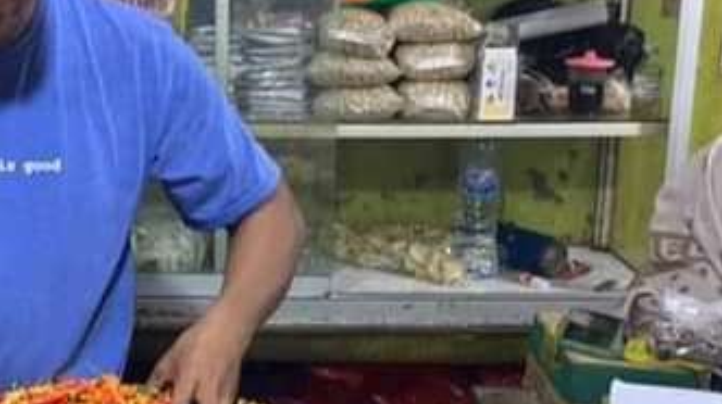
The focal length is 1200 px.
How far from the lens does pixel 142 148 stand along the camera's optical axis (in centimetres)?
177

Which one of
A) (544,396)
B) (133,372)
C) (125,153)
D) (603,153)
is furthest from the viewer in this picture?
(603,153)

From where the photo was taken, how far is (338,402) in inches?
140

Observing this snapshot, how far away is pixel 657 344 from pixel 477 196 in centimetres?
103

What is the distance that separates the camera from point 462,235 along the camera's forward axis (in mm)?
3558

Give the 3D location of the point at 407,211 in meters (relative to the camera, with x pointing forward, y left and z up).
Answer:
(3.80, -0.14, -0.03)

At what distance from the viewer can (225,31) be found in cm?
312

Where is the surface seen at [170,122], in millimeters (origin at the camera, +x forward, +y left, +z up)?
(1793, 285, 120)

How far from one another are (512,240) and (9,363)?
2.15 metres

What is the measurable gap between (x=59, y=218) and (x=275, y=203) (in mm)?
362

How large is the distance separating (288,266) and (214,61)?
4.63ft

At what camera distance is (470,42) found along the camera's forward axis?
11.0 ft

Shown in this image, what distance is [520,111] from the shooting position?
341 cm

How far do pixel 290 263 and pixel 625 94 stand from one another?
182 centimetres

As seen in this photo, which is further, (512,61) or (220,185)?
(512,61)

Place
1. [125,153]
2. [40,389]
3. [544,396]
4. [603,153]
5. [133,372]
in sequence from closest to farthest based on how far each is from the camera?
1. [40,389]
2. [125,153]
3. [544,396]
4. [133,372]
5. [603,153]

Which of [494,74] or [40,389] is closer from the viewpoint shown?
[40,389]

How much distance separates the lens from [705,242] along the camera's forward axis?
3002 mm

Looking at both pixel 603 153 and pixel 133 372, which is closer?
pixel 133 372

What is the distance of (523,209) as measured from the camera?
3.85 metres

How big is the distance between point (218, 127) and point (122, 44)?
0.19m

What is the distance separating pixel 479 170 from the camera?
3.56m

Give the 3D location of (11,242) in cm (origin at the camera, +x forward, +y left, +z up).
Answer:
(164, 49, -6)
